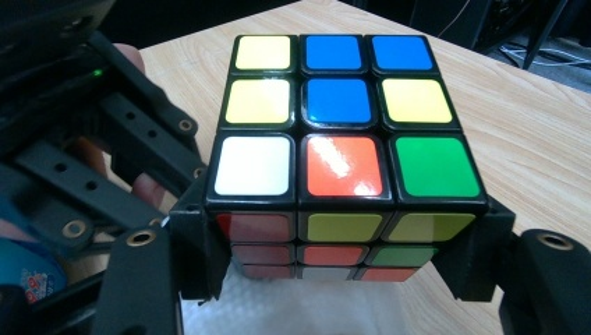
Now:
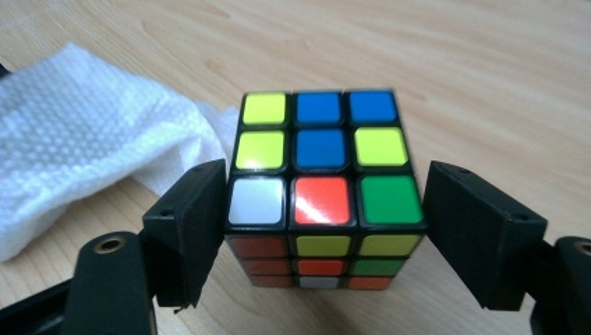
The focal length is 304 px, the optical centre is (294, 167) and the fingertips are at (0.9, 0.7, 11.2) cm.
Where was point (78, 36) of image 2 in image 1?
[200, 92]
